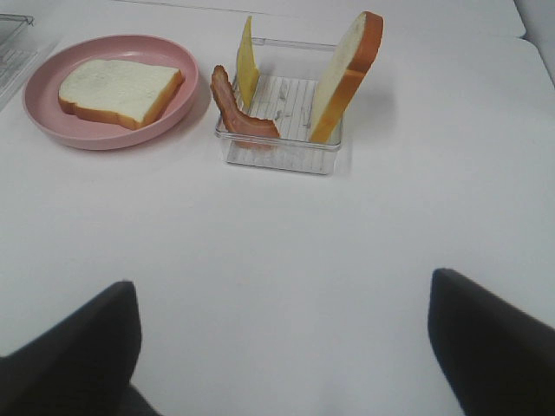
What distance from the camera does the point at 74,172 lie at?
47.1 centimetres

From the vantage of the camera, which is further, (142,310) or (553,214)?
(553,214)

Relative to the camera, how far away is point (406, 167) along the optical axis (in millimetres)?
483

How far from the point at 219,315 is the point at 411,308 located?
164mm

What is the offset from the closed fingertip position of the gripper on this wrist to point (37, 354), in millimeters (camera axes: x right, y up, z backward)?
(-45, 1, 39)

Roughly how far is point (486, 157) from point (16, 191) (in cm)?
51.1

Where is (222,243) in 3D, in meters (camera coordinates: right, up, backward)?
(-0.053, -0.049, -0.416)

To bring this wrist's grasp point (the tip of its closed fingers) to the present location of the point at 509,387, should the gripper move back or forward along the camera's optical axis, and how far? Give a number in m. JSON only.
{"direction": "back", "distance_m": 0.036}

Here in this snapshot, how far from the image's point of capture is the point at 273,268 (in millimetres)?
398

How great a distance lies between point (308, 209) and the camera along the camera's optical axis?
0.44 metres

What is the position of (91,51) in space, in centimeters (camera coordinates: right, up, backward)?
(-24.8, 18.8, -58.5)

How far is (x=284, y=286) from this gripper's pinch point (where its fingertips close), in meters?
0.27

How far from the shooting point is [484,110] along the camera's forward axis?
546 mm

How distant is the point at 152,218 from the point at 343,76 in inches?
9.30

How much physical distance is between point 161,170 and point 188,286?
149 millimetres

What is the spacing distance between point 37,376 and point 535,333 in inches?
3.56

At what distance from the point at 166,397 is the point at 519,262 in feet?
1.08

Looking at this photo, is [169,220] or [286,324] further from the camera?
[169,220]

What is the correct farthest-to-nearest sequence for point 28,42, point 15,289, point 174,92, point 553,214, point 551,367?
point 28,42 → point 174,92 → point 553,214 → point 15,289 → point 551,367

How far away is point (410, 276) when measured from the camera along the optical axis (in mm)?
394

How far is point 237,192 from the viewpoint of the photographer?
0.46 metres

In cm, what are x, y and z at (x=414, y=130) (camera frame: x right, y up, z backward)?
(16.5, 7.4, -52.3)

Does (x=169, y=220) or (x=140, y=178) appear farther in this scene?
(x=140, y=178)

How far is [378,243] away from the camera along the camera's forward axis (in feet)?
1.37

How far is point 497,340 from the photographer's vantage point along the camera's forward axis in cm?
8.8

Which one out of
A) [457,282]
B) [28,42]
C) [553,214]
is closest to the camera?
[457,282]

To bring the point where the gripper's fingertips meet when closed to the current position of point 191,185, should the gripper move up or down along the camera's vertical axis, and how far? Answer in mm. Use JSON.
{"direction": "up", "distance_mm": 39}
